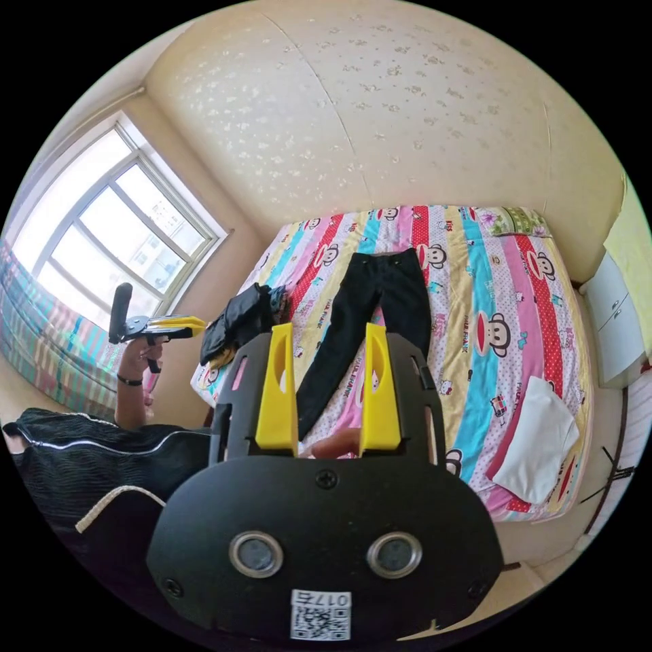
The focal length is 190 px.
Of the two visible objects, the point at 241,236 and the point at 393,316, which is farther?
the point at 241,236

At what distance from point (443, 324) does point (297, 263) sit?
1103 millimetres

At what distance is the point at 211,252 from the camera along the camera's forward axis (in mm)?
1656

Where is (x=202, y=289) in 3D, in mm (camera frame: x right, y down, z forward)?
(-1212, -412, 1613)

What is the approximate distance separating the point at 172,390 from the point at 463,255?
98.98 inches

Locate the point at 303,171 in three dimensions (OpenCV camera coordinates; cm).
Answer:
(-17.0, -129.0, 120.3)

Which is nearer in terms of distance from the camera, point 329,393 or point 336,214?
point 329,393

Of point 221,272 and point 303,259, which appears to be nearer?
point 303,259

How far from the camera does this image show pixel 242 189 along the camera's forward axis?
1503mm

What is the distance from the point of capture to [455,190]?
0.89 meters

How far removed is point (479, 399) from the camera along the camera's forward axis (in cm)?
51.8

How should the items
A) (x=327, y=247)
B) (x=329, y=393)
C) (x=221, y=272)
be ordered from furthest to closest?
(x=221, y=272) → (x=327, y=247) → (x=329, y=393)

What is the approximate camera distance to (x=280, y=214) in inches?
67.14

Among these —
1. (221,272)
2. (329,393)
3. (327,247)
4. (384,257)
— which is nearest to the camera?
(329,393)

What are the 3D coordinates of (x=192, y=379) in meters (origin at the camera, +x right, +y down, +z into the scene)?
(-1.028, 0.371, 1.232)

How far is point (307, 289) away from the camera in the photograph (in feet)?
3.86

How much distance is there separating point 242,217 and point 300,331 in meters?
1.72

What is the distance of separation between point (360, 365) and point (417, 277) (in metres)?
0.53

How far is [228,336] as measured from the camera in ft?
3.41

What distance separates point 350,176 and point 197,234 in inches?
66.75

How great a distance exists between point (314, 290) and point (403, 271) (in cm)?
53.1

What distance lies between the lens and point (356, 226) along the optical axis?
4.266ft

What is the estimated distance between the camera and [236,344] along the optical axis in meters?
1.07
